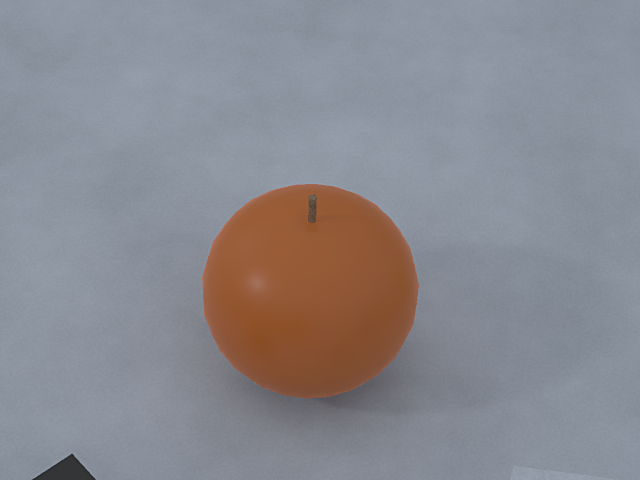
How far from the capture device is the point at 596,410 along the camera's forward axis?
0.470 metres

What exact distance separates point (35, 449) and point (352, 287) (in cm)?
11.8

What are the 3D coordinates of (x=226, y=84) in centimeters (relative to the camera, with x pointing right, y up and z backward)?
(-3.9, 6.5, -58.3)

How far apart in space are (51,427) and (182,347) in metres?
0.054

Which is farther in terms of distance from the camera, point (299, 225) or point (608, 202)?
point (608, 202)

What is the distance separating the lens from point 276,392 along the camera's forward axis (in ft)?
1.496

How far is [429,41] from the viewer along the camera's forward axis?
606 millimetres

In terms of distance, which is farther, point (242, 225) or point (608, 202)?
point (608, 202)

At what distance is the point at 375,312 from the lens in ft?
1.420

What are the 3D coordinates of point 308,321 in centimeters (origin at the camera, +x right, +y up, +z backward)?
(-0.4, -2.5, -42.7)

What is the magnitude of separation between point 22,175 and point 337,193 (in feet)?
0.499

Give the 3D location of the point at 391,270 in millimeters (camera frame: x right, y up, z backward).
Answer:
(22, -10, -438)

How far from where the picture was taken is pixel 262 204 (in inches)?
17.64

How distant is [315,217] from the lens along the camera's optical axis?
43.5 centimetres

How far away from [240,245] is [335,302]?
0.036 meters

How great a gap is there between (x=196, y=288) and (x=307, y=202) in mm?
78

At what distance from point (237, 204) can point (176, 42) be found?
0.103 metres

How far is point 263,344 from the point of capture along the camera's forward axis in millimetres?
433

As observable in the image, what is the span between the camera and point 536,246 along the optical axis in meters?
0.523

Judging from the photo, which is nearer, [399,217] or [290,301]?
[290,301]

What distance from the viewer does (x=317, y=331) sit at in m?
0.428
